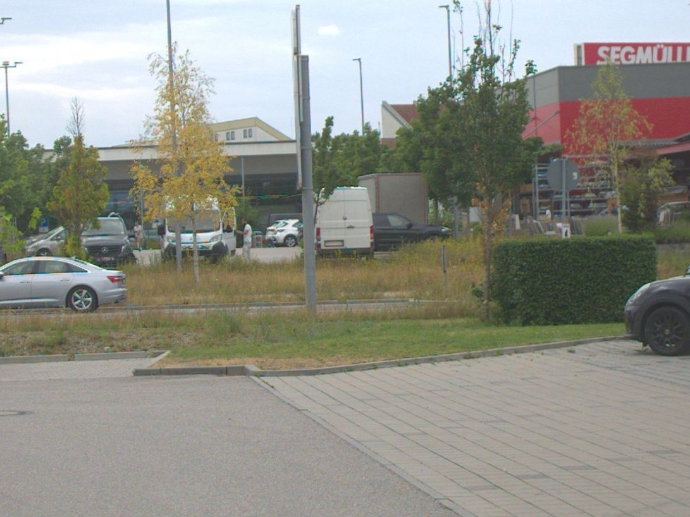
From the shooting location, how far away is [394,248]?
70731mm

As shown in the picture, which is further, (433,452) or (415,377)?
(415,377)

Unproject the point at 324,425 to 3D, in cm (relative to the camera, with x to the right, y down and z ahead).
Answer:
(-16, 136, 1780)

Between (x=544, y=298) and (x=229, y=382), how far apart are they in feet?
41.2

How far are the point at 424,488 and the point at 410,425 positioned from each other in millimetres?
4488

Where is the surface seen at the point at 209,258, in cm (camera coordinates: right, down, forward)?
(-441, 0, 7062)

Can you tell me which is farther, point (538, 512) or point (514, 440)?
point (514, 440)

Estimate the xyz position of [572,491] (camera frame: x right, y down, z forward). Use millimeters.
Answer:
(1370, 1394, 13115)

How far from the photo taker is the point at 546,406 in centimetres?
1945

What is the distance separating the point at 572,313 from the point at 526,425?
17.9 metres

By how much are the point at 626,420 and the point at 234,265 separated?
5331cm

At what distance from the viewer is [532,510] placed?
40.1 feet

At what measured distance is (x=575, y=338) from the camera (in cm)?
2873

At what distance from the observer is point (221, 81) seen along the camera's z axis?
64.3 metres

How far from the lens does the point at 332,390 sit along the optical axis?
21.7 metres

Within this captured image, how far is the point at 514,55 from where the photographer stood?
35.3 meters

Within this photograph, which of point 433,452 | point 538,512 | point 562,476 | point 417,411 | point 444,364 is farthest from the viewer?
point 444,364

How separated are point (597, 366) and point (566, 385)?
275cm

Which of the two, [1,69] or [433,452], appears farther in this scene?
[1,69]

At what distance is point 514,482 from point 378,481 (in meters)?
0.85

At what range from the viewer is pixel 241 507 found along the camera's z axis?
40.5 ft

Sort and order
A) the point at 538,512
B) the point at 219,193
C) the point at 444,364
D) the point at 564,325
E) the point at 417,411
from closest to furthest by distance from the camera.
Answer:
the point at 538,512 → the point at 417,411 → the point at 444,364 → the point at 564,325 → the point at 219,193

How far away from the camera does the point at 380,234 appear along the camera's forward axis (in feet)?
234
